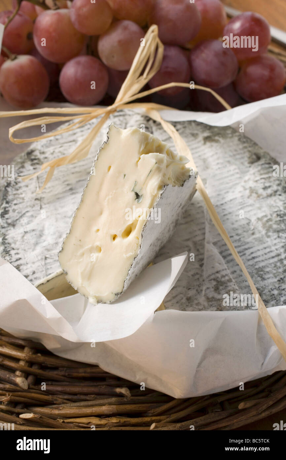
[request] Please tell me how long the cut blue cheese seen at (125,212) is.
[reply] About 6.2 centimeters
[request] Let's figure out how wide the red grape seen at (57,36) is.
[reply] About 2.5 centimeters
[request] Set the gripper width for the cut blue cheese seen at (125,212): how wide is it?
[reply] About 3.5 centimeters
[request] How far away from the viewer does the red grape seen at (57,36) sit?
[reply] About 30.9 centimeters
